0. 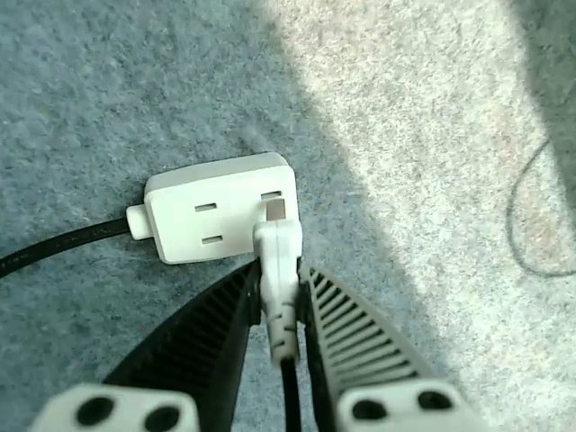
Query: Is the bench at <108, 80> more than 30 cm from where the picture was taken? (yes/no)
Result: No
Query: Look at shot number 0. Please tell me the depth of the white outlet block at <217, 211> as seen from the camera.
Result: 13.5 cm
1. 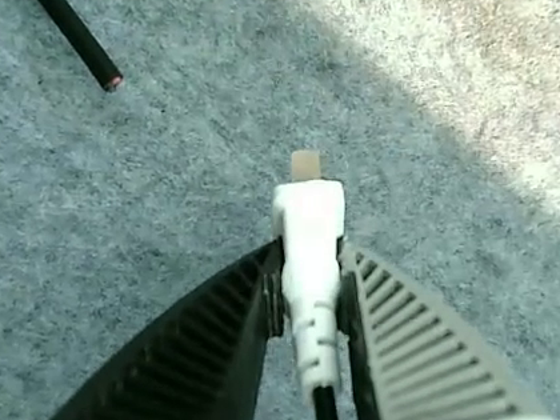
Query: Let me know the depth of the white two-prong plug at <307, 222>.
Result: 12.5 cm
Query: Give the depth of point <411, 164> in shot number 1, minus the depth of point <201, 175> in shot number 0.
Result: 4.4 cm
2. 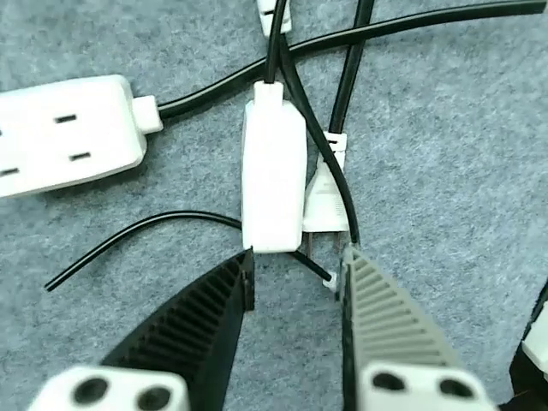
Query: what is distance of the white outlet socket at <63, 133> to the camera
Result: 11.6 cm
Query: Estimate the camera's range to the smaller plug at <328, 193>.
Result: 15.1 cm
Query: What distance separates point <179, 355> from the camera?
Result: 8.7 cm
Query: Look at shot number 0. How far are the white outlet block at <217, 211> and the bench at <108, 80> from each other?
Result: 5.3 cm
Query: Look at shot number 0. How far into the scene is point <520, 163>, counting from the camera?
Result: 18.2 cm
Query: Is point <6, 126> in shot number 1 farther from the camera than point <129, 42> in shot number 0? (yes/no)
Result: Yes
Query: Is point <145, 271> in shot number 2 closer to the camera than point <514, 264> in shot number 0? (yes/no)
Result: Yes
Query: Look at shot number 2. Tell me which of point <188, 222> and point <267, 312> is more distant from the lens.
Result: Point <267, 312>
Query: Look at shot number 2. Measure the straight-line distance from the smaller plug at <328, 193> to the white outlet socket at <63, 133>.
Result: 9.2 cm
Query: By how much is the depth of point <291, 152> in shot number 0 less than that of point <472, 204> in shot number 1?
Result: 3.3 cm
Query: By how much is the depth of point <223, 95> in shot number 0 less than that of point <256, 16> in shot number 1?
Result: 2.4 cm
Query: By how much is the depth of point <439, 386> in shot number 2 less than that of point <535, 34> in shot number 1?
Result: 9.4 cm
